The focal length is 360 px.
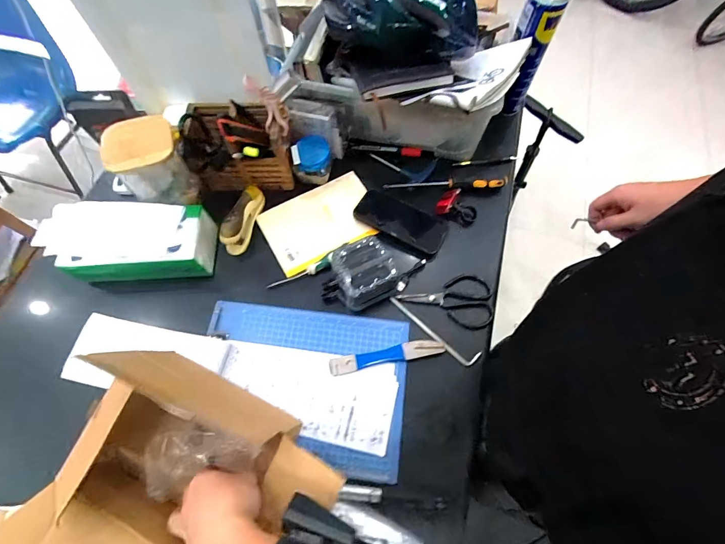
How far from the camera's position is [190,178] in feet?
2.002

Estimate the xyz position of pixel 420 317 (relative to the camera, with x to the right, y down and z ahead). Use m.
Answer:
(0.094, 0.074, 0.577)

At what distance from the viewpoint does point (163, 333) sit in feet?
1.855

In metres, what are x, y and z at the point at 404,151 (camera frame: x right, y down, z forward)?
(0.084, -0.241, 0.718)

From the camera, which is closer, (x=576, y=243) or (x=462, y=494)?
(x=462, y=494)

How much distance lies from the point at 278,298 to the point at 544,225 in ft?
5.778

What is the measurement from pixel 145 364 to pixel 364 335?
0.293 meters

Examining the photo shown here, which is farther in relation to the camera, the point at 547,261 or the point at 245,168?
the point at 547,261

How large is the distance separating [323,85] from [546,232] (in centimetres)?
164.2

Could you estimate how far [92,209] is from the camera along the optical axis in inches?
22.87

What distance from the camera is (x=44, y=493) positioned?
1.266ft

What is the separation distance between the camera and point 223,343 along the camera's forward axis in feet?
1.798

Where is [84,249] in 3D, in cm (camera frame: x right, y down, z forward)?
(-43.0, -3.5, 55.8)

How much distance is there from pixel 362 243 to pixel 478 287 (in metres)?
0.206

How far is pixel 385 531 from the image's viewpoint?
442 millimetres

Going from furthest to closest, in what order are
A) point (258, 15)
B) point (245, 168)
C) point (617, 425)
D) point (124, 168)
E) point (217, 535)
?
point (258, 15) > point (245, 168) > point (124, 168) > point (617, 425) > point (217, 535)

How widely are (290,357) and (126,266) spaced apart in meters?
0.290

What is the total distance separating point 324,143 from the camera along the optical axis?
66.9 centimetres

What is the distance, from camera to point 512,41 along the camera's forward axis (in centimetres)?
63.6

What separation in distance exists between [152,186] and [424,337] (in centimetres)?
48.5

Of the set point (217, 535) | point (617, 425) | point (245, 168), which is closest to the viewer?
point (217, 535)

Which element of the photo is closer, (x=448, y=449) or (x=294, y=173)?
(x=448, y=449)

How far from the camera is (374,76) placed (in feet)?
1.828
